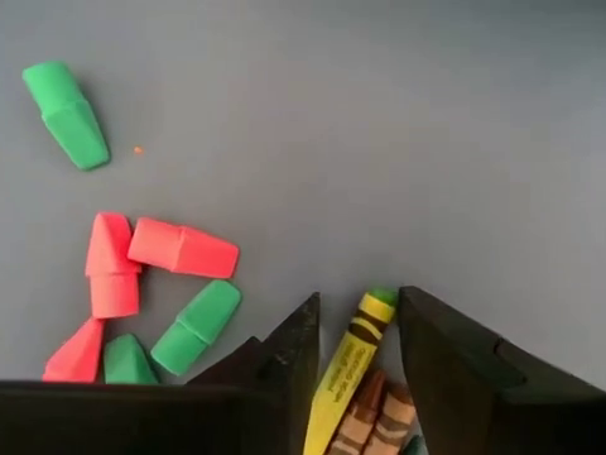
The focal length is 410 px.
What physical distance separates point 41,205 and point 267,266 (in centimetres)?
5.9

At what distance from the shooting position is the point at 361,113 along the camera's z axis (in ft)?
0.346

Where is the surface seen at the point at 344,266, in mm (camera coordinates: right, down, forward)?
(11, 10, 107)

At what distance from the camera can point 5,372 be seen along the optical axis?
0.105 meters

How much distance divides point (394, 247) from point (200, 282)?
0.051 metres

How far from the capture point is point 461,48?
105 mm

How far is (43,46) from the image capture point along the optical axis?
103mm

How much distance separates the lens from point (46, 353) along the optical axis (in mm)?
105

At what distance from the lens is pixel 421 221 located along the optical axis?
0.107 metres

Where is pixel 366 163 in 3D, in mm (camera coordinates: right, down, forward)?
(17, -17, 106)

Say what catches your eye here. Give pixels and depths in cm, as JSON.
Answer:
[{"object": "yellow crayon", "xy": [349, 360], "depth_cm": 9.7}]

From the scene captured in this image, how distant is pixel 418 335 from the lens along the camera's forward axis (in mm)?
85

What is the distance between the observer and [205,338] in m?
0.094

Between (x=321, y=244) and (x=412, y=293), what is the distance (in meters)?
0.026

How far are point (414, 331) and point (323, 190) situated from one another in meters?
0.042

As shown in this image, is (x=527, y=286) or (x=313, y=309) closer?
(x=313, y=309)

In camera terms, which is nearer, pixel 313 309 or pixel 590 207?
pixel 313 309
